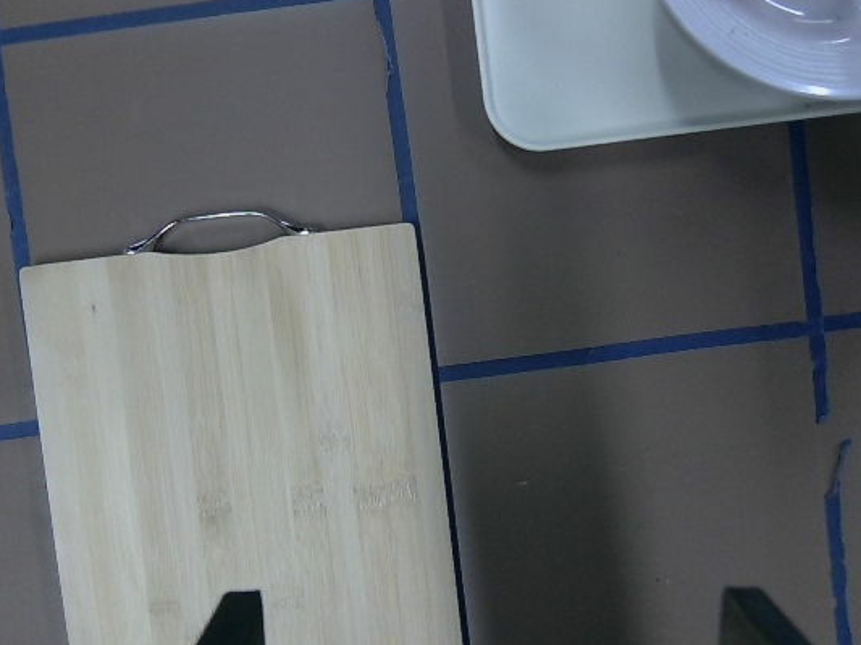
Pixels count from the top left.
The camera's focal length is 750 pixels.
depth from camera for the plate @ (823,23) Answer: Around 17.8 inches.
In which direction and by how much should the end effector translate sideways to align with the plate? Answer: 8.9 inches right.
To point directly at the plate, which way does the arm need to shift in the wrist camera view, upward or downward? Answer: Up.
